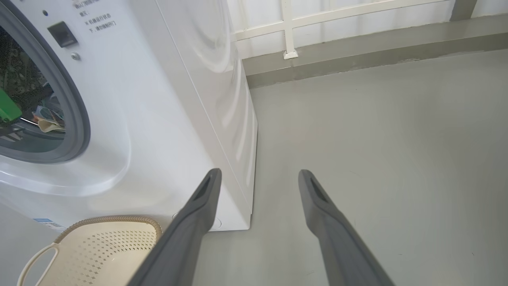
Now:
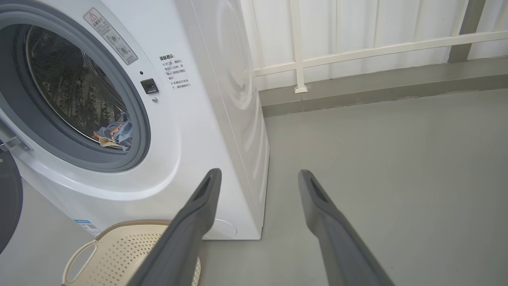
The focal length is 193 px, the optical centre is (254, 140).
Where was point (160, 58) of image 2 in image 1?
out of view
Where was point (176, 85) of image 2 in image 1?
[94, 25]
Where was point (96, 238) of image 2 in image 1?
[55, 240]
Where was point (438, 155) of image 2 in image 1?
[445, 123]
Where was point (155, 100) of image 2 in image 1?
[77, 57]
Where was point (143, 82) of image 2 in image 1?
[51, 29]
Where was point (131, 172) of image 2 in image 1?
[79, 161]
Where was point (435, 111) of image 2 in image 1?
[439, 74]
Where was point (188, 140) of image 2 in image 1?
[135, 115]
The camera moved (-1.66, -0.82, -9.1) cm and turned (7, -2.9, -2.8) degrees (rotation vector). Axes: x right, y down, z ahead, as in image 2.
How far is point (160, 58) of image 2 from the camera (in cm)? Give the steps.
Same point in image 1: out of view, so can't triangulate
Depth ≈ 25.2 cm
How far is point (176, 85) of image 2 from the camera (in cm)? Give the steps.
Same point in image 1: (94, 25)
Lens distortion: too large to triangulate
Depth ≈ 27.1 cm
